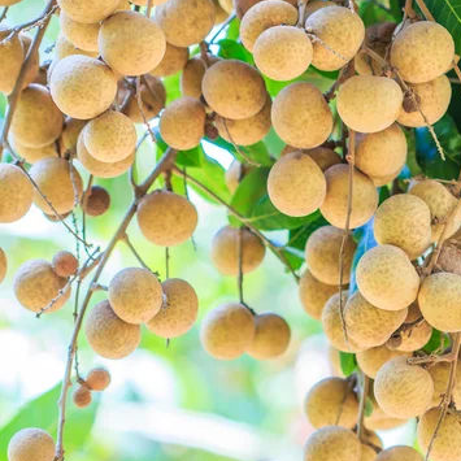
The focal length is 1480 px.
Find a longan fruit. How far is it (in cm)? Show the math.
Position in the image: (82, 86)
Edges: (49, 74), (114, 98)
Span in the image = sqrt((114 - 49)^2 + (98 - 74)^2) = 69 px
Actual span: about 2.6 cm
Depth = focal length * actual span / span in the image = 1480 * 2.6 / 69 = 55.8 cm
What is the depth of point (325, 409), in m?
0.663
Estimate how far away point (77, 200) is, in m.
0.607
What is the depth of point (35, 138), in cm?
61.0
